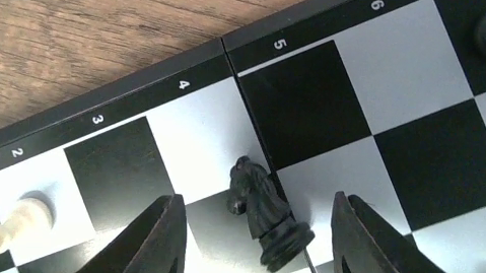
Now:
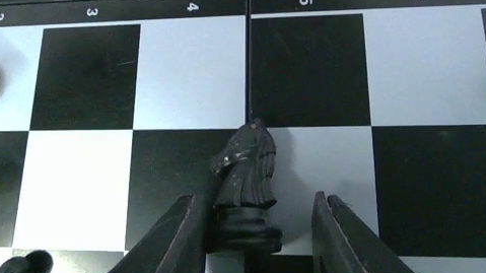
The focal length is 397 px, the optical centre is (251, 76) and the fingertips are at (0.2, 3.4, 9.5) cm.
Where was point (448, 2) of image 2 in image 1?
[404, 2]
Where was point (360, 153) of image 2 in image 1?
[371, 160]
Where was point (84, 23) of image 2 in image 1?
[97, 132]
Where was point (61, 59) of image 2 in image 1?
[92, 169]
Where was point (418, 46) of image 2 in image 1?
[390, 52]
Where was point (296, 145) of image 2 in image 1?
[316, 171]
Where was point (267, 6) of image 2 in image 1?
[248, 61]
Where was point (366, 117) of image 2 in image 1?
[366, 129]
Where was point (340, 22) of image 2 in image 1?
[317, 54]
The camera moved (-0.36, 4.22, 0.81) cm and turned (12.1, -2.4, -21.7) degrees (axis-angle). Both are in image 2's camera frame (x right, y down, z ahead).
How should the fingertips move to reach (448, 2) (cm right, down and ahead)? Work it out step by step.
Same point in image 1: (404, 2)
Lens distortion: small
With the camera's turn undone = (404, 2) rotated by (-12.1, 2.4, 21.7) degrees = (424, 150)
Shift in y = 150 - 2 = 148 px
Pixels from centre = 150 - 76 = 74 px
Depth = (focal length * move down - pixels from centre * move ahead) / shift = (397 * 4.22 - 74 * 0.81) / 148 = (1675.34 - 59.94) / 148 = 1615.4 / 148 = 10.9 cm
Right of the camera = (x - centre x) * depth / focal length = (448 - 251) * 10.9 / 397 = 5.4 cm
Down from the camera = (y - centre y) * depth / focal length = (2 - 76) * 10.9 / 397 = -2.0 cm
From the fingertips = (right, down, depth) - fingertips = (5.4, -2.0, 10.9) - (0.2, 3.4, 9.5) = (5.2, -5.4, 1.4) cm
If I closed now, would that point be between the fingertips? no
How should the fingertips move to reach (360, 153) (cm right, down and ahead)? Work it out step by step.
Same point in image 1: (371, 160)
Lens distortion: small
With the camera's turn undone = (371, 160) rotated by (-12.1, 2.4, 21.7) degrees = (340, 300)
Shift in y = 300 - 153 = 147 px
Pixels from centre = 300 - 76 = 224 px
Depth = (focal length * move down - pixels from centre * move ahead) / shift = (397 * 4.22 - 224 * 0.81) / 147 = (1675.34 - 181.44) / 147 = 1493.9 / 147 = 10.2 cm
Right of the camera = (x - centre x) * depth / focal length = (360 - 251) * 10.2 / 397 = 2.8 cm
Down from the camera = (y - centre y) * depth / focal length = (153 - 76) * 10.2 / 397 = 2.0 cm
From the fingertips = (right, down, depth) - fingertips = (2.8, 2.0, 10.2) - (0.2, 3.4, 9.5) = (2.6, -1.4, 0.7) cm
If I closed now, would that point be between the fingertips? maybe
